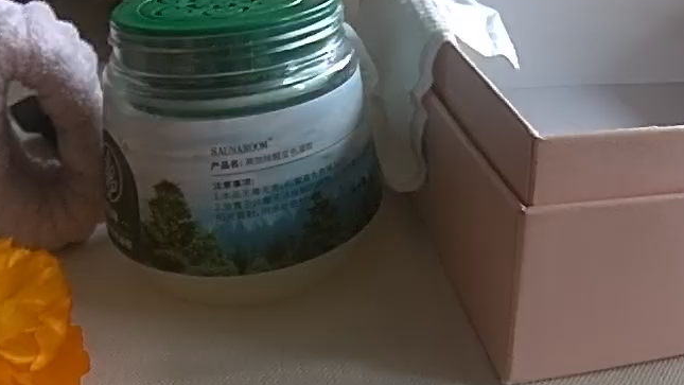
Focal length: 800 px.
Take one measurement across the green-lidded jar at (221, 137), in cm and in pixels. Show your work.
Real size ≈ 7.2 cm
Edges: (105, 145), (368, 129)
Size in the image = √((368 − 105)² + (145 − 129)²) = 263 px
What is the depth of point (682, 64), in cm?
37.1
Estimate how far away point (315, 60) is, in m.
0.197
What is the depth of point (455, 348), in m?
0.209
